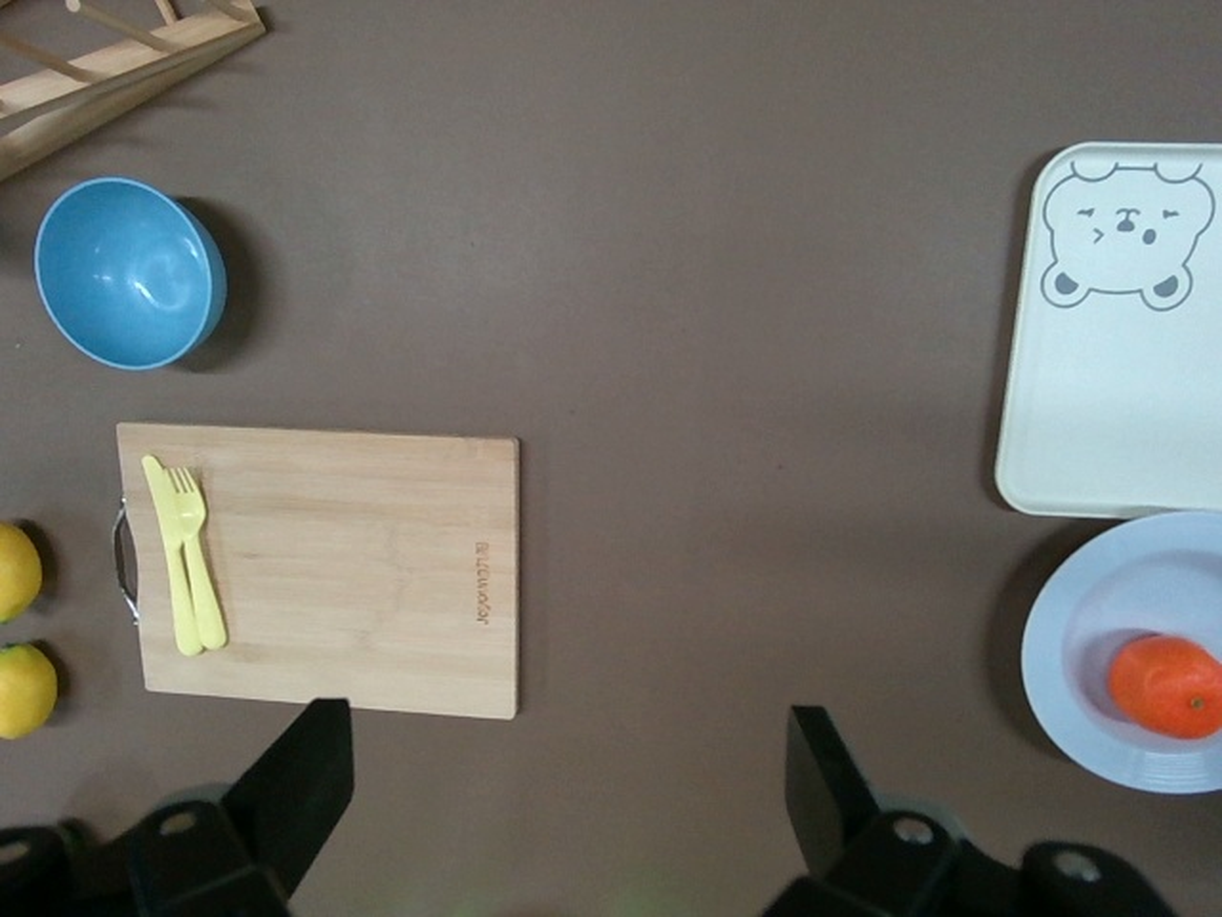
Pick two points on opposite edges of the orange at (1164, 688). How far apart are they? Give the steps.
Actual size ≈ 7.3 cm
Edge pixels: (1164, 635), (1164, 734)
Size in pixels = 734 - 635 = 99 px
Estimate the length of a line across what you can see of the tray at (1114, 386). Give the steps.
Actual size ≈ 27.1 cm
Edge pixels: (1108, 144), (1108, 516)
Size in pixels = 516 - 144 = 372 px
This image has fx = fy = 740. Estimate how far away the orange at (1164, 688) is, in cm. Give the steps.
Depth = focal length * actual size / size in pixels = 740 * 7.3 / 99 = 54.6 cm
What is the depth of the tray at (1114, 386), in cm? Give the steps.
Depth = focal length * actual size / size in pixels = 740 * 27.1 / 372 = 53.9 cm
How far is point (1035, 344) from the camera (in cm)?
54.2
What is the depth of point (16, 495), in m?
0.628
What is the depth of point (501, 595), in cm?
60.0
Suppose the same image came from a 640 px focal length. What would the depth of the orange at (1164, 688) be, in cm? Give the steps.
Depth = focal length * actual size / size in pixels = 640 * 7.3 / 99 = 47.2 cm
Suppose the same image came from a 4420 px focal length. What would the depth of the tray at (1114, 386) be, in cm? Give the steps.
Depth = focal length * actual size / size in pixels = 4420 * 27.1 / 372 = 322.0 cm
